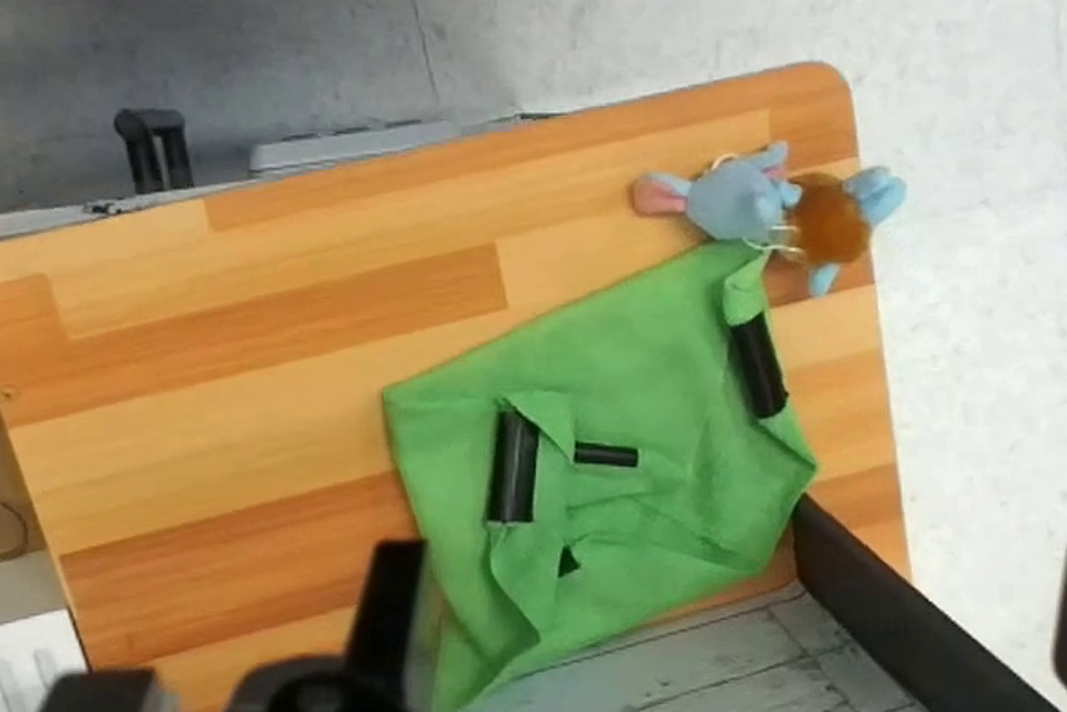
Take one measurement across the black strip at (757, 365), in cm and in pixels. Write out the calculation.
Real span ≈ 4.4 cm
Opposite edges: (745, 324), (772, 414)
Apparent span = √((772 − 745)² + (414 − 324)²) = 94 px
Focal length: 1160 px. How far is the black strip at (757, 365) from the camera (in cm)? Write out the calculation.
Depth = focal length × real span / apparent span = 1160 × 4.4 / 94 = 54.3 cm
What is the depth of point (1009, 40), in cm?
111.8
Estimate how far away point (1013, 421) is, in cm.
123.0
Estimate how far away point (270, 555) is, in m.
0.534
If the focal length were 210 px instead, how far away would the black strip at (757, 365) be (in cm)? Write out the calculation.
Depth = focal length × real span / apparent span = 210 × 4.4 / 94 = 9.8 cm
